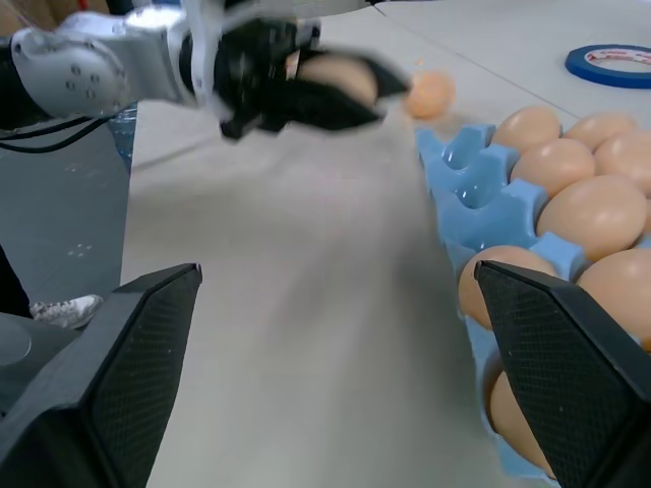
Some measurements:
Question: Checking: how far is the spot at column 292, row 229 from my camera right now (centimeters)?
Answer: Around 27.1 cm.

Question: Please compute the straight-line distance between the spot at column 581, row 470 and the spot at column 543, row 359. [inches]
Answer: 0.7 in or so.

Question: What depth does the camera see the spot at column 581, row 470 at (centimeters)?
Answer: That's 6.5 cm.

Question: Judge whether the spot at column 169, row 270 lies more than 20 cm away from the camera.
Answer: no

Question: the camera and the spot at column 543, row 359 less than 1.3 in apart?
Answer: no

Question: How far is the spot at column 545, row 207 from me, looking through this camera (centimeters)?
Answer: Around 21.8 cm.

